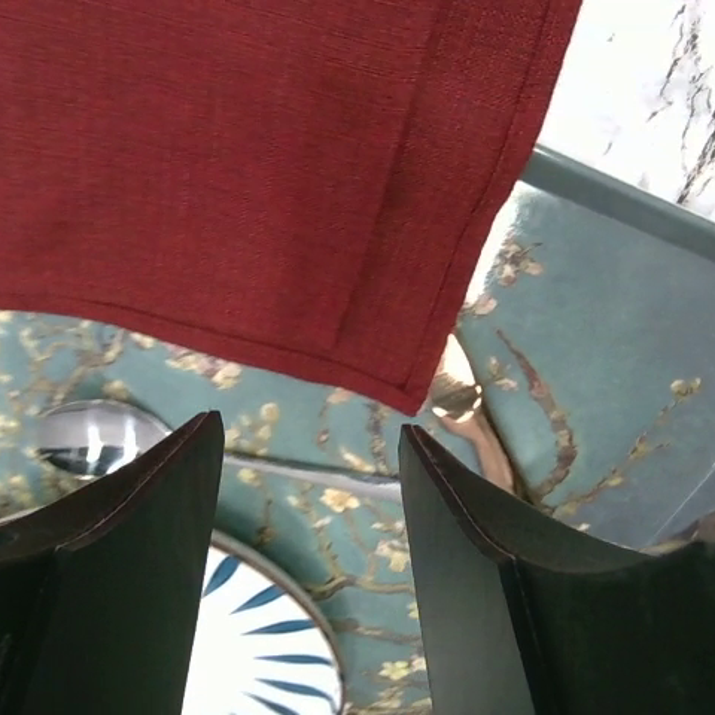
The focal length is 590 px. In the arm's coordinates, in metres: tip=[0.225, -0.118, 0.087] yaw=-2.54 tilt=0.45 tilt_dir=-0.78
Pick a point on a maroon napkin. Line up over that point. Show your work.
Maroon napkin: pixel (255, 182)
Where the gripper would land: (328, 342)
Gap right in the picture ≈ -0.023 m
Gap up in the picture ≈ 0.056 m
Picture right, in the arm's axes = (cos(yaw), sin(yaw)) = (cos(-2.54), sin(-2.54)) = (-0.824, -0.566)
Picture up, in the arm's axes = (-sin(yaw), cos(yaw)) = (0.566, -0.824)
Move = gap right · picture right + gap up · picture up = -0.023 · (-0.824, -0.566) + 0.056 · (0.566, -0.824) = (0.051, -0.033) m
Target = tip + move = (0.225, -0.118) + (0.051, -0.033) = (0.276, -0.151) m
Length of the move = √(0.051² + (-0.033)²) = 0.061 m
Lined up before the move (within 0.02 m)? 0.061 ≥ 0.02, so no
